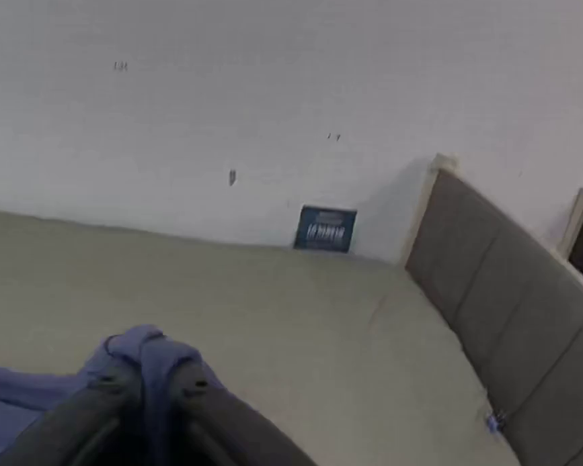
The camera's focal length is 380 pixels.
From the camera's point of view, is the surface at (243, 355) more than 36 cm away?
Yes.
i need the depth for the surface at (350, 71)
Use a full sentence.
The camera is separated from the surface at (350, 71) by 98.2 cm.
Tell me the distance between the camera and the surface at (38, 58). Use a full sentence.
The distance between the camera and the surface at (38, 58) comes out to 78.9 cm.
